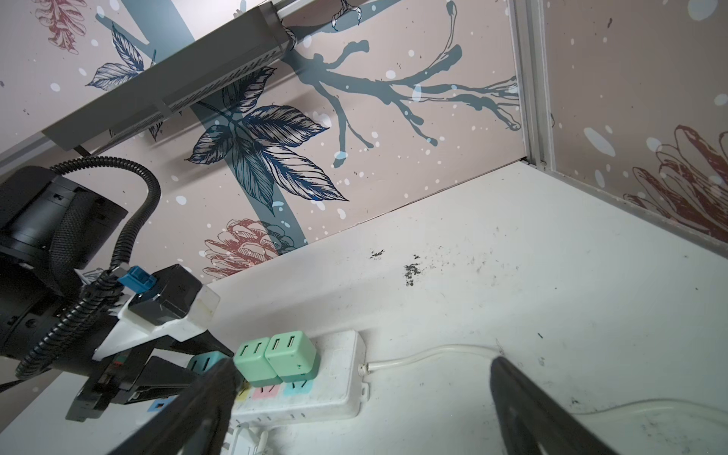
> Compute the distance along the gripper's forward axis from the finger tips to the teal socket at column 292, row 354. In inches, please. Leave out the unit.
4.3
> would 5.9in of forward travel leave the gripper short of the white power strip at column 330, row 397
No
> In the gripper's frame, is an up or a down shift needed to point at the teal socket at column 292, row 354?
down
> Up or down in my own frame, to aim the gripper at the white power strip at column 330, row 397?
down
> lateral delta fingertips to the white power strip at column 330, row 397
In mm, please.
30 to the left
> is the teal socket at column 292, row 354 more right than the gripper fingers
No
